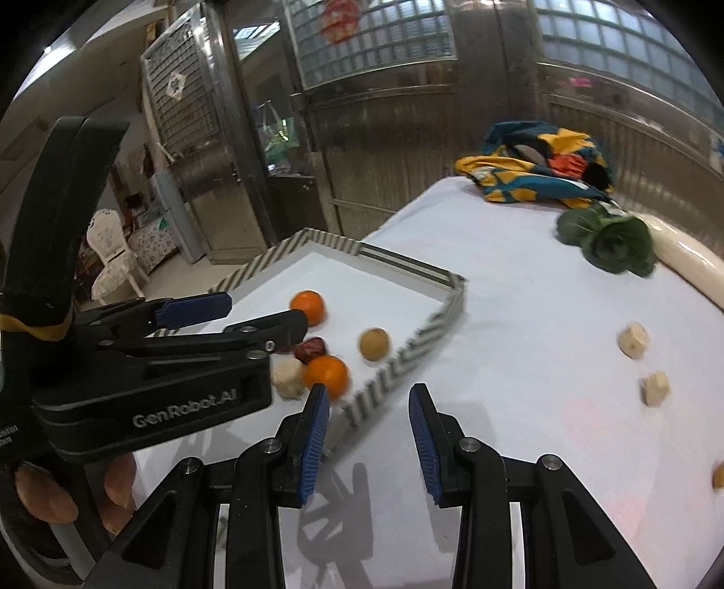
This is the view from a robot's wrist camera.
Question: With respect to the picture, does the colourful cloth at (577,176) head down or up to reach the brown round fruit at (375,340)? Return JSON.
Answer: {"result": "down"}

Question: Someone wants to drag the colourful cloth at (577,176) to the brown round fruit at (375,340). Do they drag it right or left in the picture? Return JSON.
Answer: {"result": "left"}

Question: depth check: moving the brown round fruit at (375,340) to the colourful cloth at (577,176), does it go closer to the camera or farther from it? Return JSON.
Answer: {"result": "farther"}

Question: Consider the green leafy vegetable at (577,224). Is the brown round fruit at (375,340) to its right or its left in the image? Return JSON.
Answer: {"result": "left"}

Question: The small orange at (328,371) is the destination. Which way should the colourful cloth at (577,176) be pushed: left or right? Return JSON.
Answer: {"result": "left"}

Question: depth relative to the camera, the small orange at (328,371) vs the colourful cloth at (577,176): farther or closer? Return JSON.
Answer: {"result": "closer"}

